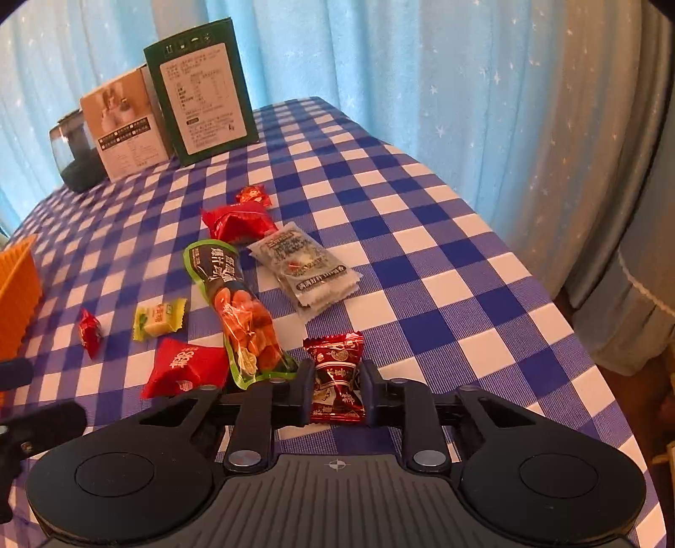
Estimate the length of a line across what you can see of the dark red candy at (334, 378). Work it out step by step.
Actual size: about 4.2 cm
Opposite edges: (334, 335), (335, 422)
Size in pixels = sqrt((335 - 334)^2 + (422 - 335)^2) = 87 px
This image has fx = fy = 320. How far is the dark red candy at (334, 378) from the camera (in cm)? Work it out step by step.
Distance = focal length * actual size / size in pixels = 320 * 4.2 / 87 = 15.4 cm
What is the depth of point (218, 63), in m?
0.322
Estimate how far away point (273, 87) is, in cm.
60.4
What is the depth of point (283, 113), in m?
0.530
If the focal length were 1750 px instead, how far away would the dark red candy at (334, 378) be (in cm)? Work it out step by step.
Distance = focal length * actual size / size in pixels = 1750 * 4.2 / 87 = 84.5 cm
